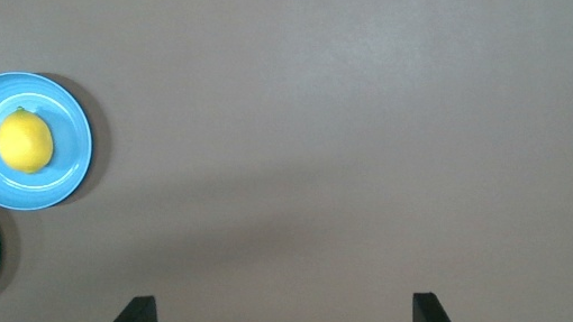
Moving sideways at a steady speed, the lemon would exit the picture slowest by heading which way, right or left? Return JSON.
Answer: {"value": "right"}
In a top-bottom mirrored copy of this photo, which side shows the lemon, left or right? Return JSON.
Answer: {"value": "left"}
